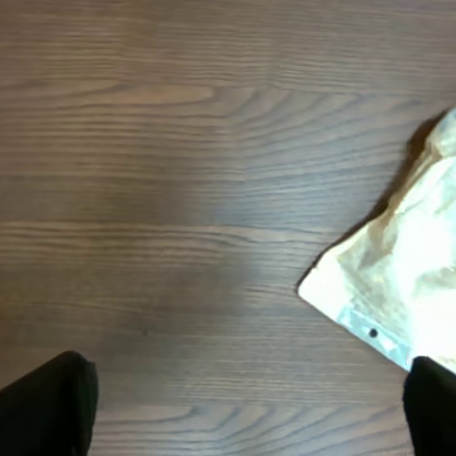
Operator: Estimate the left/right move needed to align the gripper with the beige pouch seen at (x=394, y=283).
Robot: right: 12.2 centimetres
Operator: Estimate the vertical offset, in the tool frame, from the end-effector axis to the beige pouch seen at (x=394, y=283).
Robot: down: 11.6 centimetres
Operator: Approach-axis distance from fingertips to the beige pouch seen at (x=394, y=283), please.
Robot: about 21.2 centimetres
